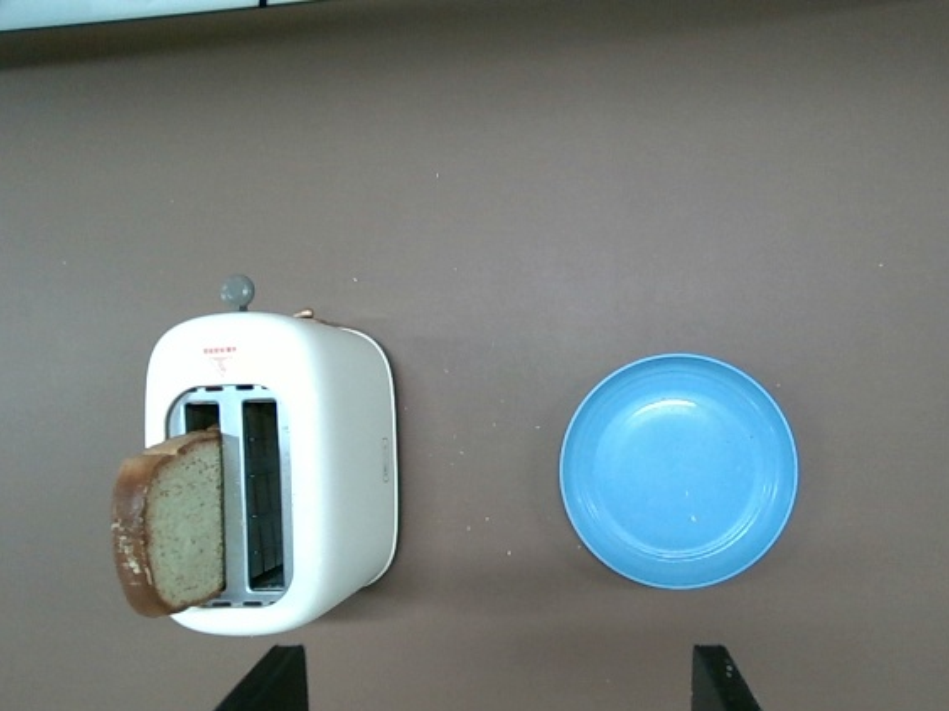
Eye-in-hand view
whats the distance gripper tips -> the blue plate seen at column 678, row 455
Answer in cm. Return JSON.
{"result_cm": 42.0}
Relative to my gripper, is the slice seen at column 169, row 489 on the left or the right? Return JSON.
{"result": "left"}
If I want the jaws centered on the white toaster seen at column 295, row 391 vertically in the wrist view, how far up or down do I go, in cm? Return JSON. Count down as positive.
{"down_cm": -5.1}
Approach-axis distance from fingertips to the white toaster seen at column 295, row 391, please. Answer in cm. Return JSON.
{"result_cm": 27.8}
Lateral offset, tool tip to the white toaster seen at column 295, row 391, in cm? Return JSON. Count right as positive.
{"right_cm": -15.6}
